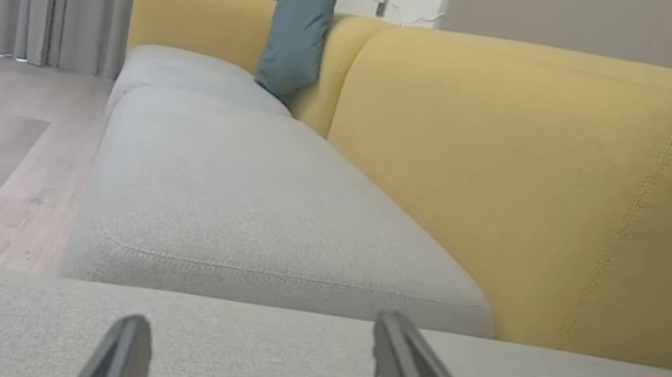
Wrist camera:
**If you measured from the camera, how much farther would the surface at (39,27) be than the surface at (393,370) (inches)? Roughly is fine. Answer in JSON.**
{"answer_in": 128}

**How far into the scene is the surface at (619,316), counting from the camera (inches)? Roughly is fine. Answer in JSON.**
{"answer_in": 30}

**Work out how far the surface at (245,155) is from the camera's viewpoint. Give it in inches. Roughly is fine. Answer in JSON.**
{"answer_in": 41}

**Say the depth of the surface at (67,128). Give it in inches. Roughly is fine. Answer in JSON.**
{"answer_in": 89}

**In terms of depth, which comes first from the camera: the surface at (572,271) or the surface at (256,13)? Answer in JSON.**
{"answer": "surface at (572,271)"}

